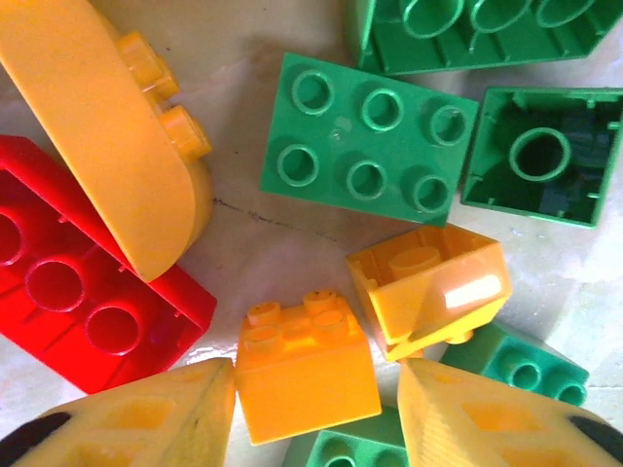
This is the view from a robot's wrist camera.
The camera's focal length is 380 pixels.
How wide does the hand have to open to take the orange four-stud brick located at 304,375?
About 31 millimeters
